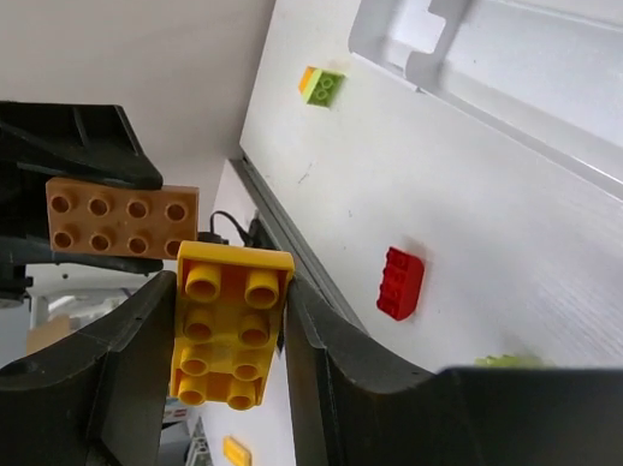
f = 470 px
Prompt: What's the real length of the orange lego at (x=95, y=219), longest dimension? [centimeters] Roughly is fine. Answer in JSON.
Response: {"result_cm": 6}

